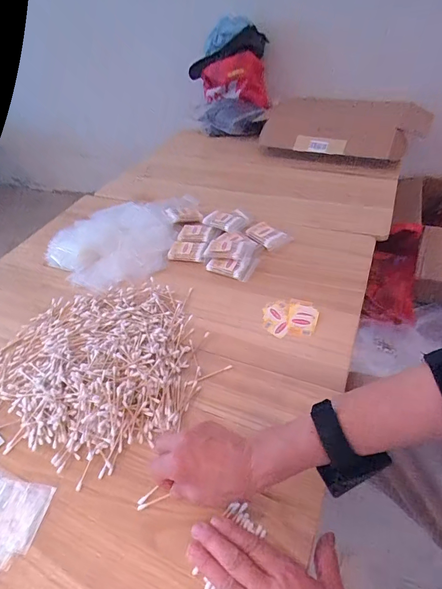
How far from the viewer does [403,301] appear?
3.767 ft

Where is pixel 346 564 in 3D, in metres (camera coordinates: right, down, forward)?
(0.268, 0.577, 0.741)

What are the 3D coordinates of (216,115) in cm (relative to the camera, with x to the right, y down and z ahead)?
(-1.6, -61.2, 118.7)

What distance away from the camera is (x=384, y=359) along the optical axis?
752 millimetres

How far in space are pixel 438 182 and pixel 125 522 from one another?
1.295 meters

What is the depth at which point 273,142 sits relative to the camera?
120.0 cm

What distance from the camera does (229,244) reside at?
0.695 metres

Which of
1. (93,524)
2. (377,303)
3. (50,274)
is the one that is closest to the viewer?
(93,524)

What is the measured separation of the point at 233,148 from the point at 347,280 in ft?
2.241

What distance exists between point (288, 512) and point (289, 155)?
0.899 metres

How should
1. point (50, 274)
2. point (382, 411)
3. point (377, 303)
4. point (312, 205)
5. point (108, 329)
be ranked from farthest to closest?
1. point (377, 303)
2. point (312, 205)
3. point (50, 274)
4. point (108, 329)
5. point (382, 411)

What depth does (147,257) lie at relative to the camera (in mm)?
724

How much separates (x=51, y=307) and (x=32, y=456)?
0.276 m

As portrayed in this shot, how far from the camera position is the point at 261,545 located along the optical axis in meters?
0.345

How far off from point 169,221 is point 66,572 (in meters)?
0.616

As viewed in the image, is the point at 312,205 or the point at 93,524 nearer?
the point at 93,524

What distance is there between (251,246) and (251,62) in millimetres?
796

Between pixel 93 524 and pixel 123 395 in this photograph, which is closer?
pixel 93 524

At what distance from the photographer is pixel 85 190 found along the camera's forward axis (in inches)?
93.40

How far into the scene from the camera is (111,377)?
0.481 metres

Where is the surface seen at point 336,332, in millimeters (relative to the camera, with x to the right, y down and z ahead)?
(183, 61, 549)

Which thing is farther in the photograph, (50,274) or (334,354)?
(50,274)

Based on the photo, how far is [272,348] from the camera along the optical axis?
0.537 m
